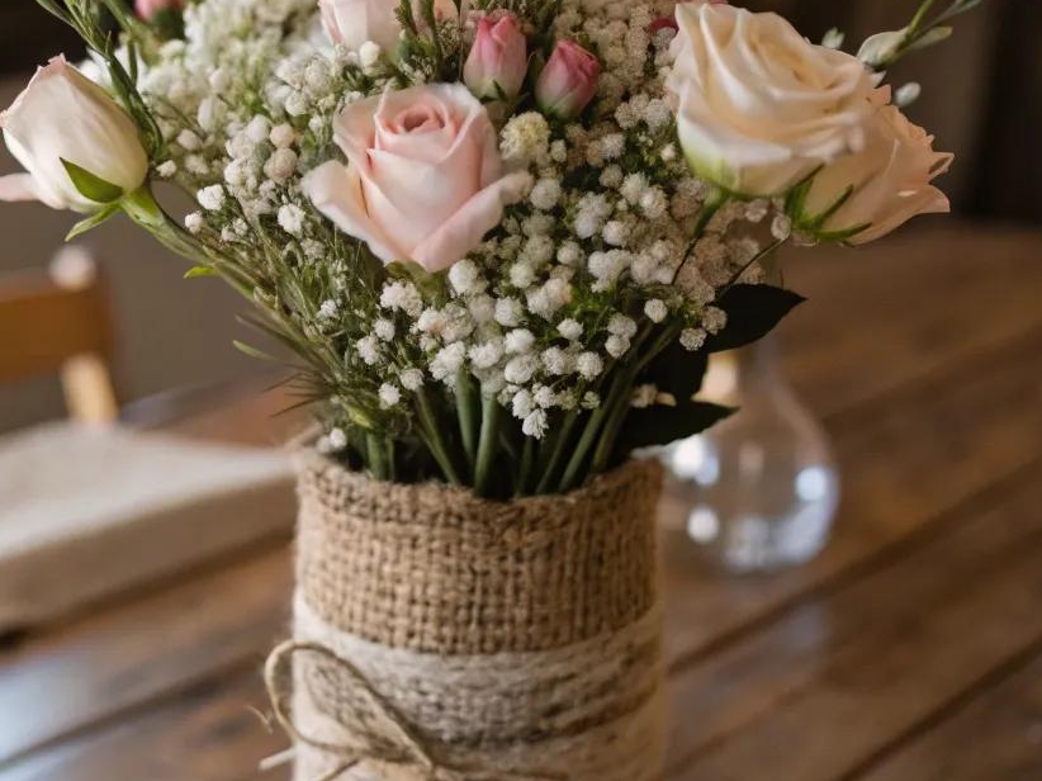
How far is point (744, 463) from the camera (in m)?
1.343
